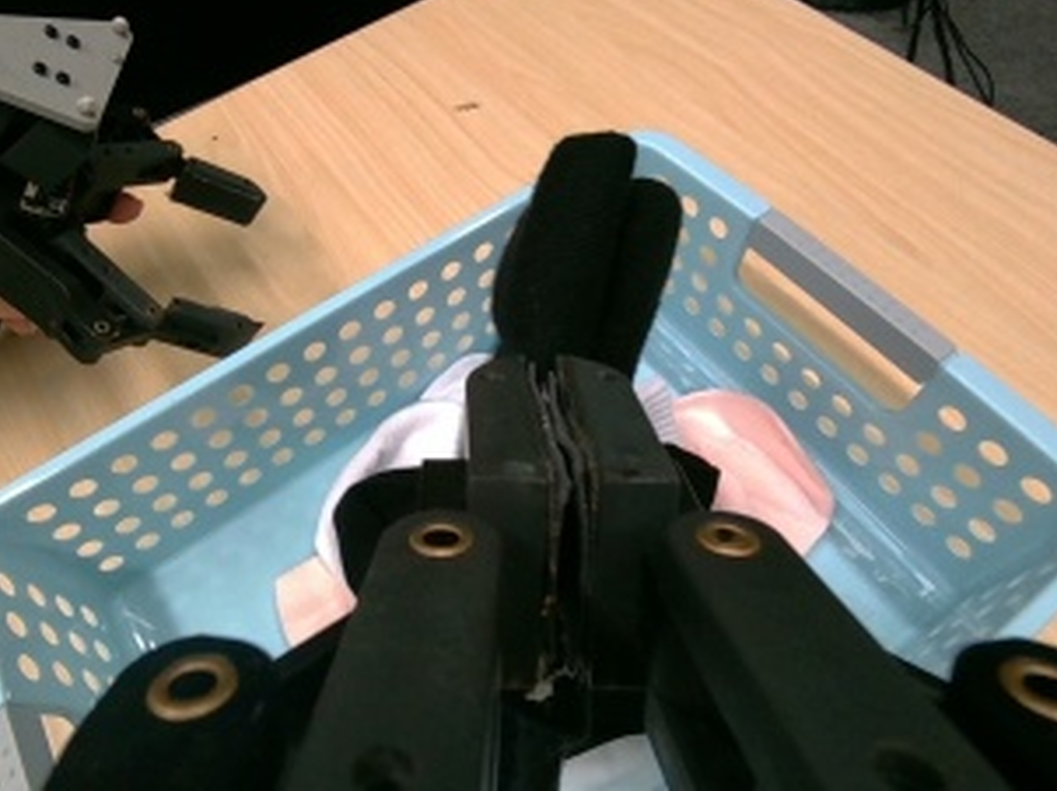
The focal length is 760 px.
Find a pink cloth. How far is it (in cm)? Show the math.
Position in the image: (729, 428)
Endpoints: (697, 393), (810, 549)
Size in pixels = √((810 - 697)² + (549 - 393)²) = 193 px
Physical size ≈ 7.3 cm
Distance = focal length · physical size / size in pixels = 760 · 7.3 / 193 = 28.7 cm
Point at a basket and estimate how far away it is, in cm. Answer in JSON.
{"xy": [124, 554], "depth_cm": 28.8}
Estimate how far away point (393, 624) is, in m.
0.060
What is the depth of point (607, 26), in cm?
47.9
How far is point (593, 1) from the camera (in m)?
0.494
